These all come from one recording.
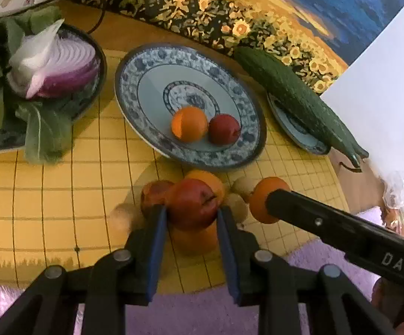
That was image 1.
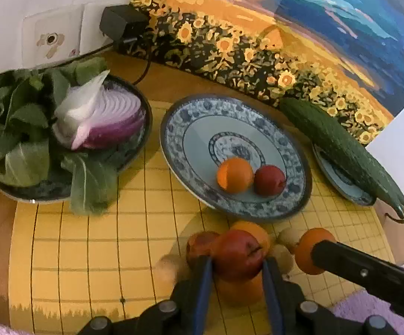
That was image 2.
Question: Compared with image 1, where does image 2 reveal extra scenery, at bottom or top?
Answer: Top.

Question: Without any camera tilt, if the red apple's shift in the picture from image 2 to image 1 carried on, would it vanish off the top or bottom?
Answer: Top.

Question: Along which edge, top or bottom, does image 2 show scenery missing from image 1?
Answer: Top.

